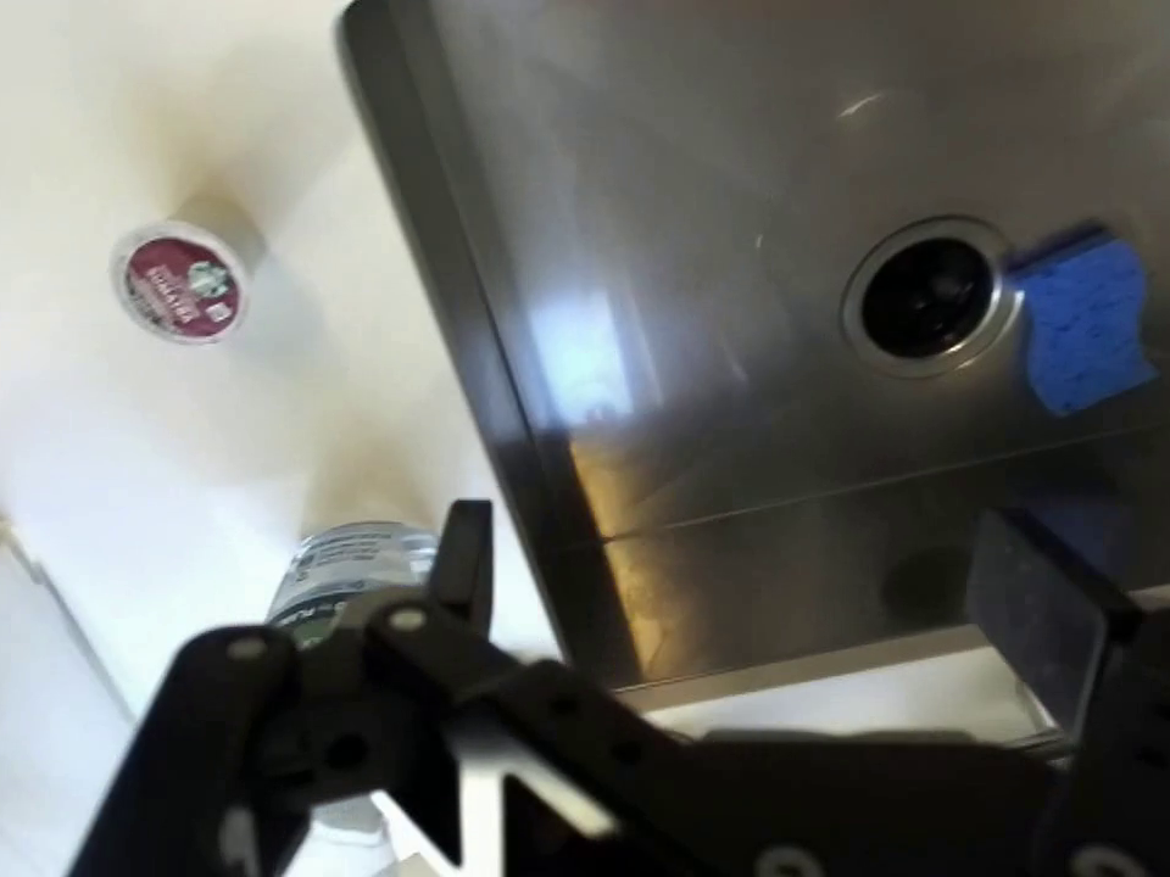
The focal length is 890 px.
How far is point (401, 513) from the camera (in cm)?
44.5
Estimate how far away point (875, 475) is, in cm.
65.0
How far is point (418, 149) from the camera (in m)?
0.44
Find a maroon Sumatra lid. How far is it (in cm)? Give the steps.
Position in the image: (174, 263)
Endpoints: (115, 282), (244, 282)
Span in pixels = 244 − 115 = 129 px
True span ≈ 4.5 cm
Distance from the camera = focal length × true span ÷ span in pixels = 890 × 4.5 ÷ 129 = 31.0 cm
